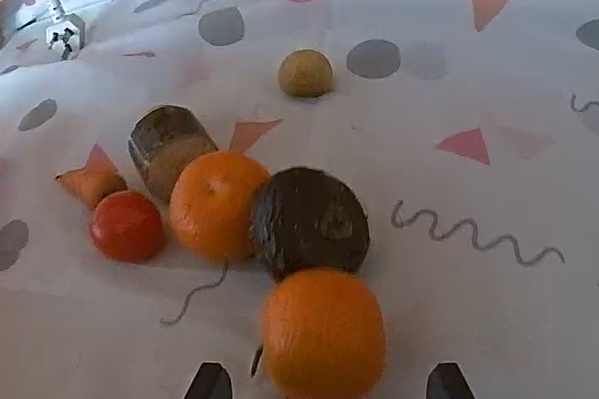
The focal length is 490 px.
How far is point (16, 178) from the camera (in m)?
0.235
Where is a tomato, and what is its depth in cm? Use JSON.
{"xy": [128, 231], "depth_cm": 17.7}
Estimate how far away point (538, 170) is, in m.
0.192
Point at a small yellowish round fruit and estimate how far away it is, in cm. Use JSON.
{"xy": [305, 73], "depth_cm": 23.3}
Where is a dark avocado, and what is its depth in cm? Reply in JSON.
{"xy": [309, 221], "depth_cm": 15.5}
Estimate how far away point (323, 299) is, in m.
0.128
